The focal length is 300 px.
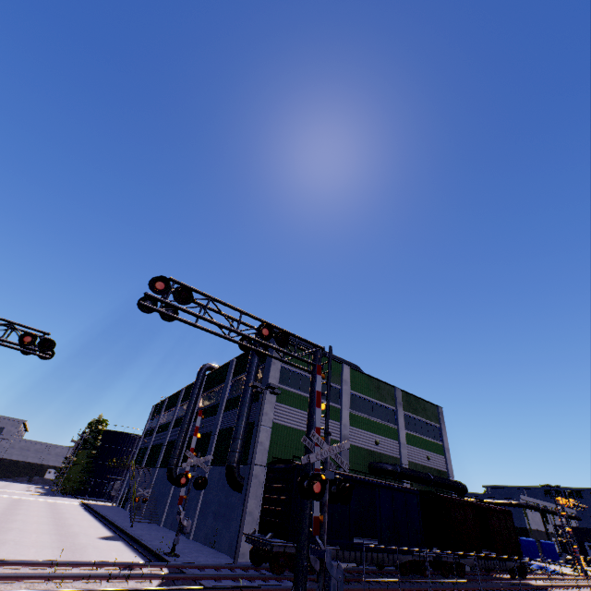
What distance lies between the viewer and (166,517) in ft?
92.9

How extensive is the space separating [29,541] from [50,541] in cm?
109

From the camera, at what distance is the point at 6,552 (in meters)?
13.5

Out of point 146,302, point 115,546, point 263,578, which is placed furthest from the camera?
point 115,546

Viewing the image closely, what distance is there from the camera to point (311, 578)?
48.6 feet

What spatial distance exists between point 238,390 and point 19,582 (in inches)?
730

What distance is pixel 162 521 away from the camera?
93.2 ft

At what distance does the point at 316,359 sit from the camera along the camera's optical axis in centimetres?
1343

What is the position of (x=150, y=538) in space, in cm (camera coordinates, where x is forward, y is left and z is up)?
(2059, 1007, -1696)

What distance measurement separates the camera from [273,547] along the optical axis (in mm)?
14211

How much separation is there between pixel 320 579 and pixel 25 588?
953 centimetres

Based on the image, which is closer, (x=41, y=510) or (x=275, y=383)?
(x=275, y=383)

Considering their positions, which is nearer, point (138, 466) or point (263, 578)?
point (263, 578)

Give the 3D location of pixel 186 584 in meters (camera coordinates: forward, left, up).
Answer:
(11.76, 4.32, -11.48)

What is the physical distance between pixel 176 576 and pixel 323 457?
28.0ft

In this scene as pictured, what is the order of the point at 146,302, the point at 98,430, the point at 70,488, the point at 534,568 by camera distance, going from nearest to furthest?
the point at 146,302
the point at 534,568
the point at 70,488
the point at 98,430

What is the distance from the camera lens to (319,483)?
936cm

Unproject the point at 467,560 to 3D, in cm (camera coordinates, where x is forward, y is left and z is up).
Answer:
(2161, -1259, -1935)

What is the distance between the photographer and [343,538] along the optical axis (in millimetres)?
16328

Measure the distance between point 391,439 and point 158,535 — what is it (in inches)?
843

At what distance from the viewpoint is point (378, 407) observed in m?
30.1

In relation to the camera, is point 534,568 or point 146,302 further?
point 534,568

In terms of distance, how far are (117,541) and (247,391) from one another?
12.5 meters
